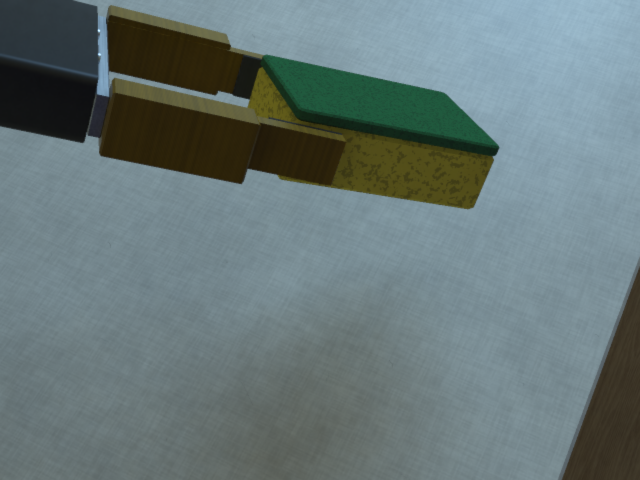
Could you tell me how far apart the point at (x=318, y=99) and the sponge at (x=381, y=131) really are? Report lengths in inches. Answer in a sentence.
As the crow flies, the point at (x=318, y=99) to the sponge at (x=381, y=131) is 1.3 inches.

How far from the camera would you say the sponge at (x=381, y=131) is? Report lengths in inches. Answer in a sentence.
Seen from the camera, the sponge at (x=381, y=131) lies at a depth of 18.1 inches.

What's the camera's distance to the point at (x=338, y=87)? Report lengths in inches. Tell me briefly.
The point at (x=338, y=87) sits 19.2 inches from the camera.

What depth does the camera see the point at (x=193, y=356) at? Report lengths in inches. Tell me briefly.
The point at (x=193, y=356) sits 21.7 inches from the camera.

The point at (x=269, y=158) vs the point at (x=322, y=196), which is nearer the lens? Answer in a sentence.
Between the point at (x=269, y=158) and the point at (x=322, y=196), the one closer to the camera is the point at (x=269, y=158).

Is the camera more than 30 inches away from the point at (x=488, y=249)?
no

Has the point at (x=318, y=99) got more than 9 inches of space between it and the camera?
yes

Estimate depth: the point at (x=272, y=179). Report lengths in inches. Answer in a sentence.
The distance between the lens and the point at (x=272, y=179) is 24.2 inches.

